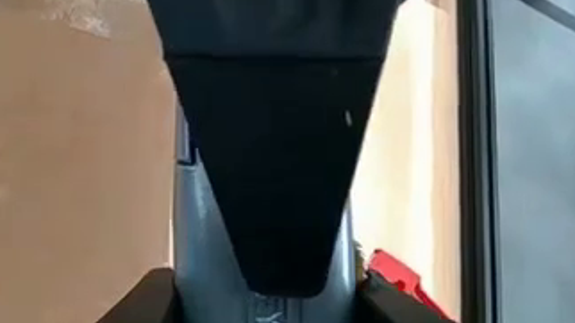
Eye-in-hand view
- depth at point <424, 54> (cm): 51.0
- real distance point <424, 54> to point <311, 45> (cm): 46.4
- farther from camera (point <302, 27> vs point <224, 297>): point <224, 297>
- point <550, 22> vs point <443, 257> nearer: point <443, 257>
